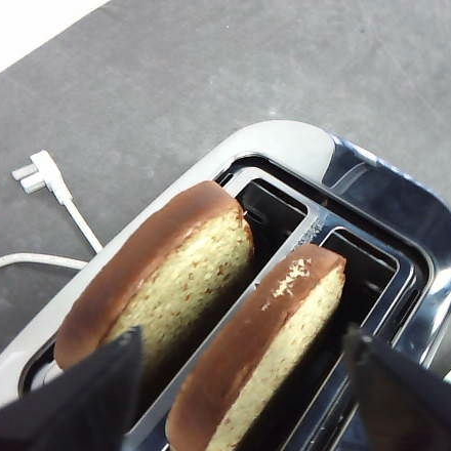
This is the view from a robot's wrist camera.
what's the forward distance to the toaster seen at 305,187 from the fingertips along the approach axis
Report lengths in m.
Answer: 0.127 meters
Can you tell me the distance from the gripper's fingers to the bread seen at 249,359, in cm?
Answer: 2.1 centimeters
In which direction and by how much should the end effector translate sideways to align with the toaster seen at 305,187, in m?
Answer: 0.033 meters to the right
